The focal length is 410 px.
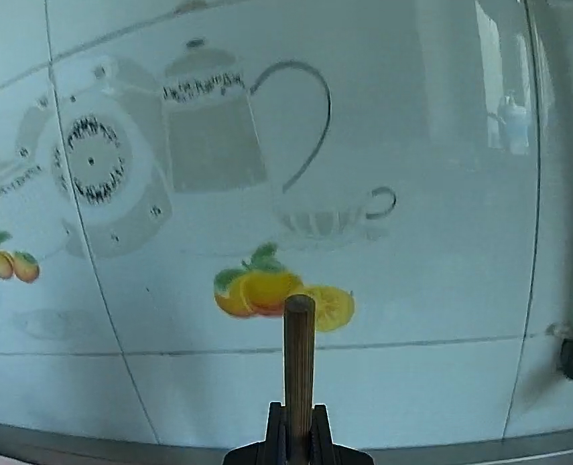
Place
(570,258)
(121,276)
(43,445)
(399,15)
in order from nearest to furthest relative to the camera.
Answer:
(399,15) → (570,258) → (121,276) → (43,445)

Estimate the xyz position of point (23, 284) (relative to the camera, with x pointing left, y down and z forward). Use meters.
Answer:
(0.241, 0.036, 0.321)

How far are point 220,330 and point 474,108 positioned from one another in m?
0.240

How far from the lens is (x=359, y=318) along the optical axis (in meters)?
0.285

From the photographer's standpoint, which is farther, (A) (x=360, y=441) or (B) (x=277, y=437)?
(A) (x=360, y=441)

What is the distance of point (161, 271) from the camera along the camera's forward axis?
0.297 metres

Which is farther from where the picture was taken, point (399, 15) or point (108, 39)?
point (108, 39)

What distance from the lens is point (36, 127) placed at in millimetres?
276

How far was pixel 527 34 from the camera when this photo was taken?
0.693ft

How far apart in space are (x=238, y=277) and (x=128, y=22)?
0.663 feet

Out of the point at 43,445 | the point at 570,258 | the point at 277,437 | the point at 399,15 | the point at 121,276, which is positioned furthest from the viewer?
the point at 43,445

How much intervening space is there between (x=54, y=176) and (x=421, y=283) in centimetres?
28.5

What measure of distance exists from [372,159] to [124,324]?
0.758ft

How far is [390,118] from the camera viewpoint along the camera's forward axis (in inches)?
9.59

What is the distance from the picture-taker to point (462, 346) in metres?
0.280

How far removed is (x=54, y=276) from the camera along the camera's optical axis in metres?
0.313

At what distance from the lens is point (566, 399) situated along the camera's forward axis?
0.910ft

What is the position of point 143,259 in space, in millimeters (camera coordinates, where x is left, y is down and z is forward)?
(107, 17, 296)

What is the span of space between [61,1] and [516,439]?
52.3 centimetres

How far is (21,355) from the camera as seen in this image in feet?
1.148

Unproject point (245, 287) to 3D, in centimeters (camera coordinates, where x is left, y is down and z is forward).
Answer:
(2.9, 3.9, 29.1)

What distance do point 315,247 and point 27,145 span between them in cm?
24.3

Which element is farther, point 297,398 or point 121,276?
point 121,276
